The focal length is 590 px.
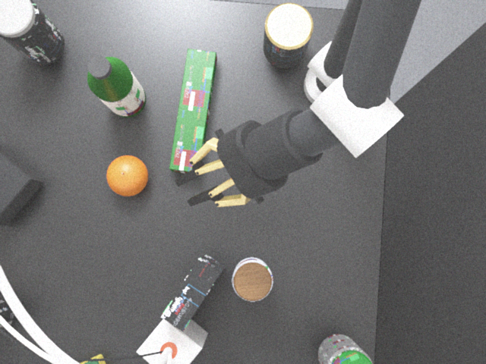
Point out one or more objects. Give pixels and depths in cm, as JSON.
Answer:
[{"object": "bottle", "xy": [115, 86], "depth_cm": 84.1}]

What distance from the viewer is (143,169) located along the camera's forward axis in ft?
3.090

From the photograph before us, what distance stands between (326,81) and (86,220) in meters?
0.453

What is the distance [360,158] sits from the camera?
38.81 inches

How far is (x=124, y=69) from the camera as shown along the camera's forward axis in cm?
85.1

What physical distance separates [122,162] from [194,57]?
20.9cm

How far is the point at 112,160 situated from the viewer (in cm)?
98.8

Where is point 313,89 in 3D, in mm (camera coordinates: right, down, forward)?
(115, -152, 961)

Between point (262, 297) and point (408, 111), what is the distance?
860 mm

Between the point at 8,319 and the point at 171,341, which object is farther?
the point at 8,319

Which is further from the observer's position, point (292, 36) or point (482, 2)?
point (482, 2)

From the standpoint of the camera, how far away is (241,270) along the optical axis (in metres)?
0.848

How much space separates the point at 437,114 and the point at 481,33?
0.247m

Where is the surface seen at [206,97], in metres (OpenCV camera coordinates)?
(-0.060, -0.138, 0.957)

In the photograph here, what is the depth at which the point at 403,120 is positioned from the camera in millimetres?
1567

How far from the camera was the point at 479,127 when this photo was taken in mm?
1035

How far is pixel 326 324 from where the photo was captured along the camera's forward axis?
0.961 meters

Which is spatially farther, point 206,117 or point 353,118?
point 206,117
